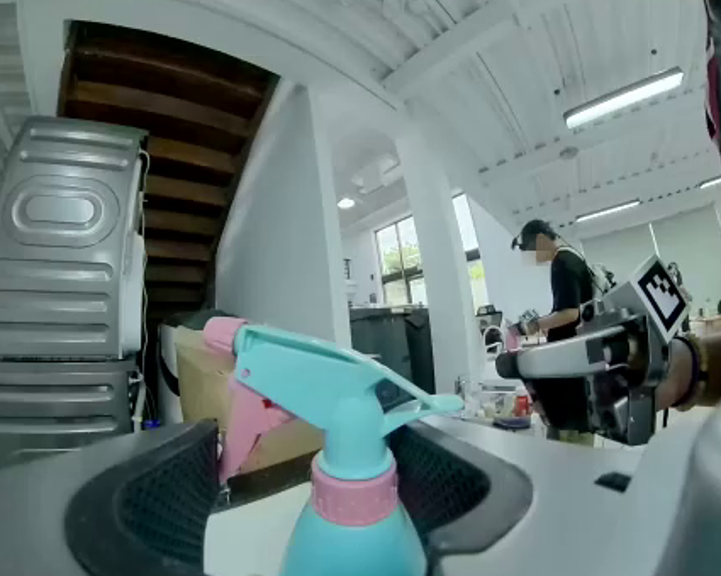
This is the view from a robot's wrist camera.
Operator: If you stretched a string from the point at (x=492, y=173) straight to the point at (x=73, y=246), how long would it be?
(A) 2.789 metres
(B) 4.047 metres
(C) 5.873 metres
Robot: (B) 4.047 metres
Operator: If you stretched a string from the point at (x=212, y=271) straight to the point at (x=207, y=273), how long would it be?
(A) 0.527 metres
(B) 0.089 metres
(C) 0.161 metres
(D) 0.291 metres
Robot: (B) 0.089 metres
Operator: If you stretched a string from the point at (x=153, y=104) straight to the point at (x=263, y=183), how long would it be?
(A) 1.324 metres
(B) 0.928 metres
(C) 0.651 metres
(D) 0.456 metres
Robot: (B) 0.928 metres
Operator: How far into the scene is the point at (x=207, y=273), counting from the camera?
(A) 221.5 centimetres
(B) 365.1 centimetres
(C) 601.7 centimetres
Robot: (A) 221.5 centimetres
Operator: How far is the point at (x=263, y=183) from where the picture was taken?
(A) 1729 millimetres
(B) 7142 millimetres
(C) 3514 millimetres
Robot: (A) 1729 millimetres
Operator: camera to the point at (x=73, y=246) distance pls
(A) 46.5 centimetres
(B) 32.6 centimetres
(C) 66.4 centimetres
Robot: (A) 46.5 centimetres
